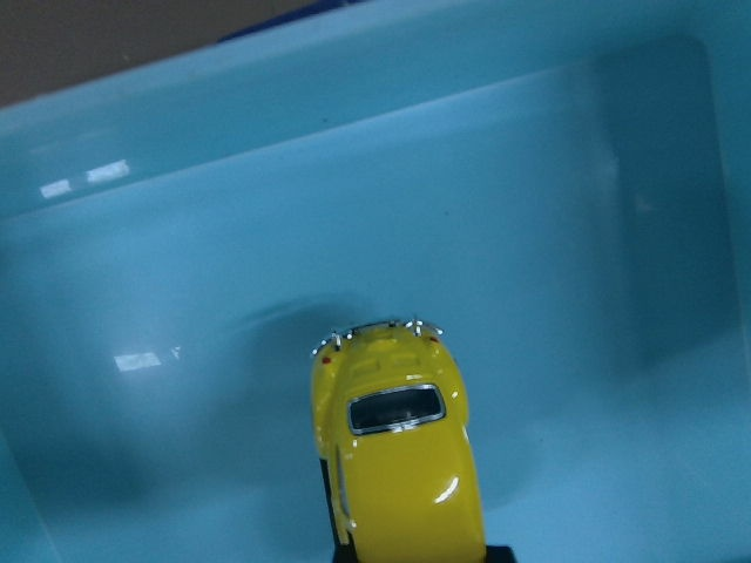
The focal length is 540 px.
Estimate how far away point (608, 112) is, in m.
0.193
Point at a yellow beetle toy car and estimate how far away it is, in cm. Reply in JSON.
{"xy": [390, 395], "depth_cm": 13.2}
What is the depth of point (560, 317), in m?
0.211
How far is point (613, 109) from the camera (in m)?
0.193
